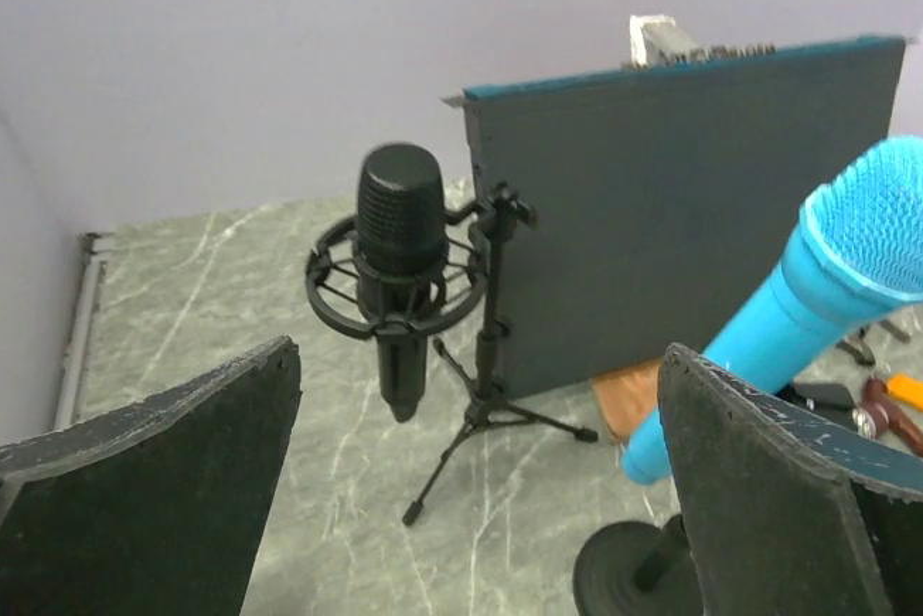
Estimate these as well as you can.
1. If we only count the gripper's forward direction, how far is the blue mic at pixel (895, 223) from the fingertips, in mm?
50 mm
2. I need to line up with the tripod stand at pixel (511, 211). How far sideways, in mm?
9 mm right
3. Forward distance along the gripper's axis, fingertips to the tripod stand at pixel (511, 211), in mm?
189 mm
4. what's the side-to-side gap from the fingers to the blue mic
I need it in mm.
124 mm right
